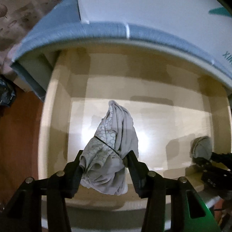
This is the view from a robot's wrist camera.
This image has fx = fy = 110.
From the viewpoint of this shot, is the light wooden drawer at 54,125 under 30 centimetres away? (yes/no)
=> Yes.
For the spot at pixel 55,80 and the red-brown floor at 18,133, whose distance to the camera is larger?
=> red-brown floor at 18,133
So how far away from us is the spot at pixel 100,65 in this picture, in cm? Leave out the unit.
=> 24
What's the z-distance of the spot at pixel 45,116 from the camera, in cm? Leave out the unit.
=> 13
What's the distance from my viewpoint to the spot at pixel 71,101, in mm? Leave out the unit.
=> 215
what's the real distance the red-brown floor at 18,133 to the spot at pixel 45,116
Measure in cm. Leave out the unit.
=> 57
